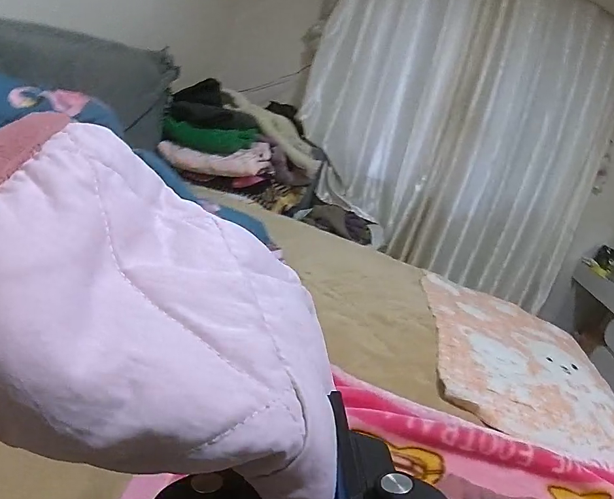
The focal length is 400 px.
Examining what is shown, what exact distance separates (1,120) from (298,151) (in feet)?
6.094

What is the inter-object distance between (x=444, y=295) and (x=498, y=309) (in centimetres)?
28.6

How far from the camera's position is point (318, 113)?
2.560 meters

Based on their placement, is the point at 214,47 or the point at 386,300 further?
the point at 214,47

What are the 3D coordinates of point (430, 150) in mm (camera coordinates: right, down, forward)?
(794, -657, 2486)

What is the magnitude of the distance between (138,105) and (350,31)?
1.517 m

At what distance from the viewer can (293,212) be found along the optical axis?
7.882 feet

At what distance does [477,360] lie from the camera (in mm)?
992

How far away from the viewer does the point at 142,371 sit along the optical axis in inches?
1.98

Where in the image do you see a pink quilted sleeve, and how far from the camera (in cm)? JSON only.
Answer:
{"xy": [118, 325], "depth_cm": 5.2}

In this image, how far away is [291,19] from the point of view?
8.305 feet

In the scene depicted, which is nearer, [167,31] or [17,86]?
[17,86]

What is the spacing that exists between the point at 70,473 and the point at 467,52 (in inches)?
110.83

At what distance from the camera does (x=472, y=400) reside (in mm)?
771

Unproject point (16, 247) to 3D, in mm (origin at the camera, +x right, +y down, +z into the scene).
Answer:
(-40, -2, 45)

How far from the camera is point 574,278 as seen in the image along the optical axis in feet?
8.289

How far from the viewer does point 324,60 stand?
8.079ft

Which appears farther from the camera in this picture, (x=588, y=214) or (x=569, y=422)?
(x=588, y=214)
